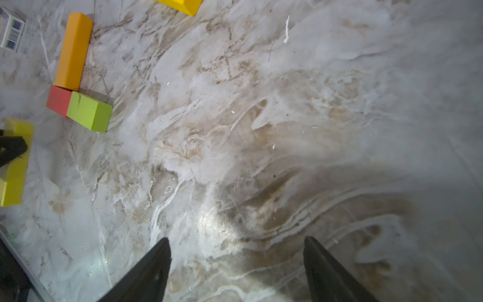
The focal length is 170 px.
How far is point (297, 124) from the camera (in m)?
0.110
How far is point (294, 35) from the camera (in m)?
0.115
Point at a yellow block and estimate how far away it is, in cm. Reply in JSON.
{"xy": [76, 39], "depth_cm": 21.3}
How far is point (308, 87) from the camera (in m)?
0.109
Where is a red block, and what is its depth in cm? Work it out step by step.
Location: (59, 96)
Edge pixels: (57, 112), (63, 88)
Span in the image = sqrt((63 - 57)**2 + (112 - 88)**2) = 25 px
True span ~ 3.0 cm
Distance = focal length * true span / span in the image = 170 * 3.0 / 25 = 20.4 cm
